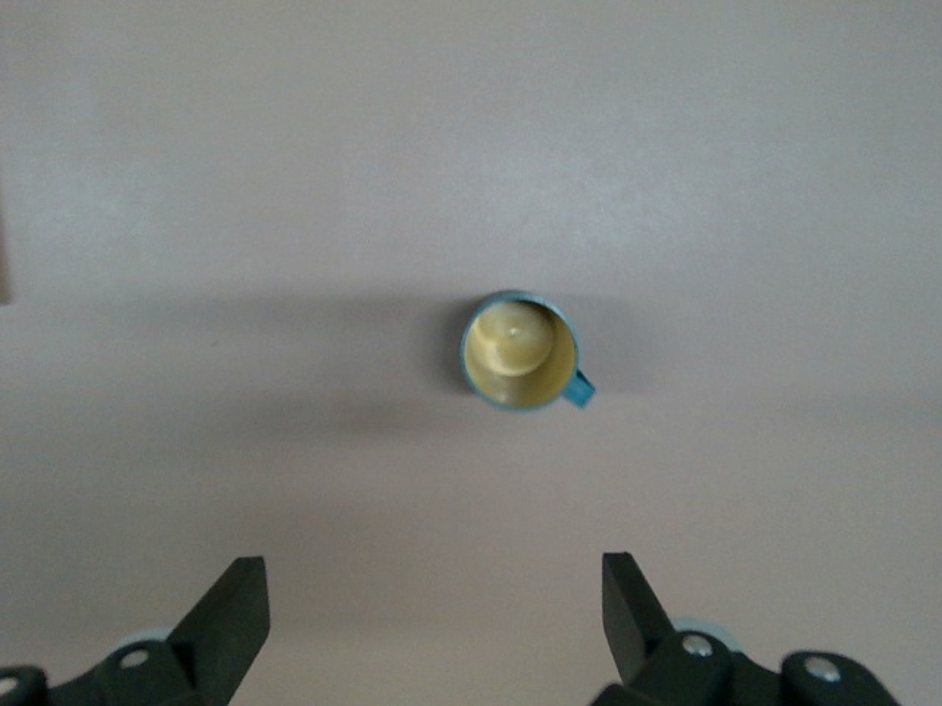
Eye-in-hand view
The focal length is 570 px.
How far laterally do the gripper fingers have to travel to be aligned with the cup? Right: 2 inches.
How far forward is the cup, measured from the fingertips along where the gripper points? 13 inches.
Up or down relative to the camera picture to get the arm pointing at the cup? Up.
